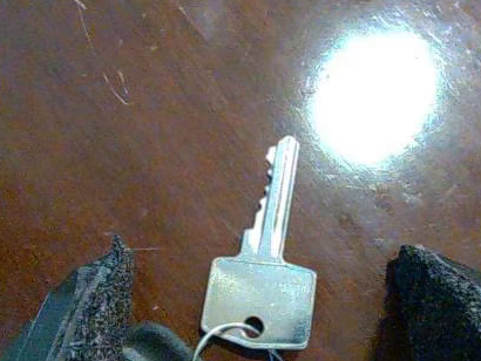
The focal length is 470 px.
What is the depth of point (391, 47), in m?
0.125
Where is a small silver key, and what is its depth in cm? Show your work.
Location: (264, 292)
Opposite edges: (252, 347), (282, 139)
Apparent span = sqrt((282 - 252)^2 + (347 - 139)^2) = 210 px
Real span: about 5.1 cm
Depth = focal length * real span / apparent span = 470 * 5.1 / 210 = 11.4 cm
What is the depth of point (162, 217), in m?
0.116
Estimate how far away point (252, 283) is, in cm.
10.8
